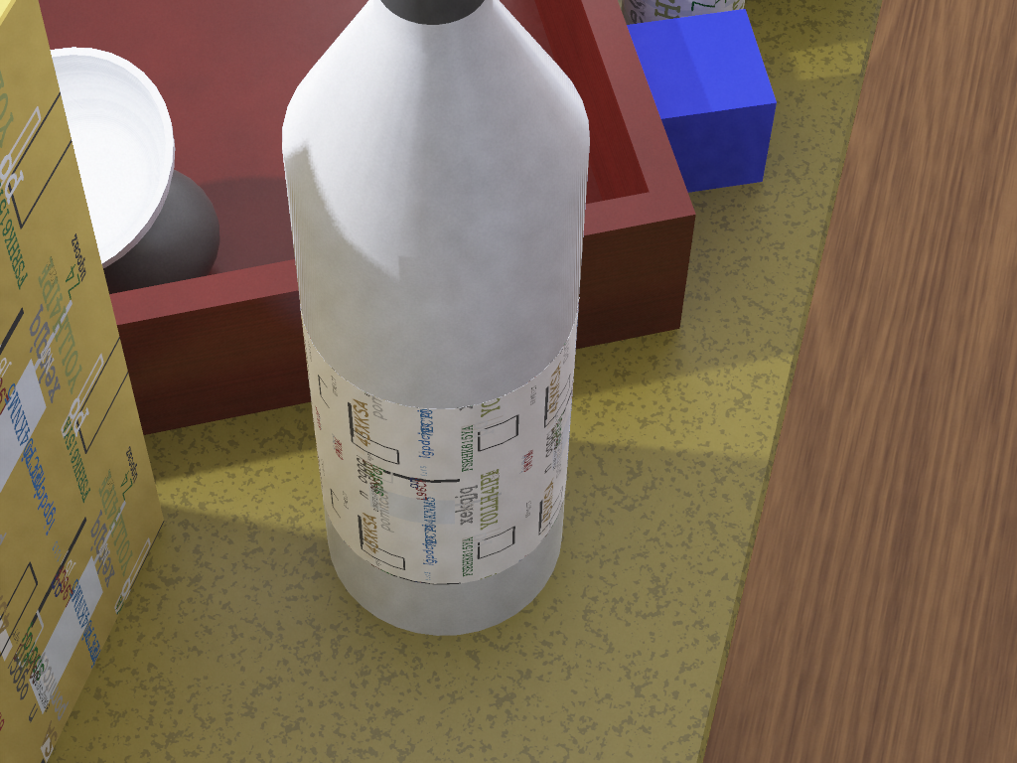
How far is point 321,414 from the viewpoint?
71.3cm

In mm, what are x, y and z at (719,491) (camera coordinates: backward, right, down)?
(-832, 80, 42)

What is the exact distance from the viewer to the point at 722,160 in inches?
35.25

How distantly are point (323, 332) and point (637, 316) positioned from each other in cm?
22.3

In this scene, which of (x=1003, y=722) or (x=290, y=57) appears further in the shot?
(x=1003, y=722)

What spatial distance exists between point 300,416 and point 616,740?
0.179m

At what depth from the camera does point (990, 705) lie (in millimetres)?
1544

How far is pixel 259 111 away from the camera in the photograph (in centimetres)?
92.6

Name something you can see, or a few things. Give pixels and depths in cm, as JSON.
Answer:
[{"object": "block", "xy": [709, 95], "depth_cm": 87.2}]

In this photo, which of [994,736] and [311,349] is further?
[994,736]

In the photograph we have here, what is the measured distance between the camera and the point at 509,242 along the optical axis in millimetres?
605

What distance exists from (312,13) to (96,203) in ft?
0.566

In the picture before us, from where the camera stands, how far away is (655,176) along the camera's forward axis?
0.819 meters

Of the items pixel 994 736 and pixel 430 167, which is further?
pixel 994 736

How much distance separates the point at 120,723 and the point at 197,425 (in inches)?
4.94

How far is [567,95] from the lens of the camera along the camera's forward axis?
0.618 meters

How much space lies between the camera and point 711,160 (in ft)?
2.933

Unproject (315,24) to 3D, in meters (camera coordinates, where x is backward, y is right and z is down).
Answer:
(-0.953, -0.084, -0.155)
